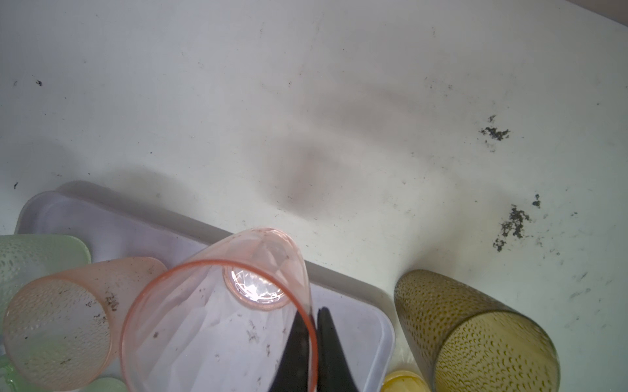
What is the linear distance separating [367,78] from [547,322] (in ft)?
0.98

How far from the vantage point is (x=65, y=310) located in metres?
0.17

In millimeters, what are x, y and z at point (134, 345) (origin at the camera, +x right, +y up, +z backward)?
(-69, -55, -85)

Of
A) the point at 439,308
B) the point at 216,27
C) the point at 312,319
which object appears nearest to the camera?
the point at 312,319

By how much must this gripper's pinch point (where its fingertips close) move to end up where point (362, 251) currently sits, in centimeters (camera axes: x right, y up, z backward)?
(5.1, -0.6, -13.0)

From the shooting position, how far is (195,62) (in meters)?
0.22

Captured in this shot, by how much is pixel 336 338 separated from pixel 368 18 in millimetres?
256

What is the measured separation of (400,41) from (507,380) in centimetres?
27.5

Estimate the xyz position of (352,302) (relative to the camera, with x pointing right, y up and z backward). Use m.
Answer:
(0.040, -0.104, -0.223)

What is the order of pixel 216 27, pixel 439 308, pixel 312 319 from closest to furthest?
pixel 312 319 → pixel 439 308 → pixel 216 27

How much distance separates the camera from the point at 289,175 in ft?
0.73

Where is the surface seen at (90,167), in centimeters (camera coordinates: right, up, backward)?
(-22.3, 2.3, -22.0)

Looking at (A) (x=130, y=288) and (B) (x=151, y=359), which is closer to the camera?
(B) (x=151, y=359)

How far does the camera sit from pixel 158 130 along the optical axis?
21.9 cm

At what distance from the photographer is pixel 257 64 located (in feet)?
0.71

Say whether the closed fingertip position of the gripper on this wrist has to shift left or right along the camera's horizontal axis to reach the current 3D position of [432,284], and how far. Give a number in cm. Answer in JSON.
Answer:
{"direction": "right", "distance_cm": 9.7}

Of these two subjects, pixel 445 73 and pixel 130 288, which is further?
pixel 445 73

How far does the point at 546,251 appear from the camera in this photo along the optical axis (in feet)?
0.74

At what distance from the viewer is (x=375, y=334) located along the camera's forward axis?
0.741 feet

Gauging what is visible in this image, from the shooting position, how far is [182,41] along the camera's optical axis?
0.22 metres

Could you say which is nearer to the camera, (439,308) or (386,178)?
(439,308)

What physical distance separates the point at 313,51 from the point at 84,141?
243mm

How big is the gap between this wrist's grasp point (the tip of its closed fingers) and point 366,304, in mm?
146

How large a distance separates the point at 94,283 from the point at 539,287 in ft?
1.28

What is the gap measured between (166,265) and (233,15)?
242mm

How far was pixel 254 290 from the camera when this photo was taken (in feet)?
0.51

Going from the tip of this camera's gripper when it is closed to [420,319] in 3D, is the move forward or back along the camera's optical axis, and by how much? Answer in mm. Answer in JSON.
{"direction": "forward", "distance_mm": 64}
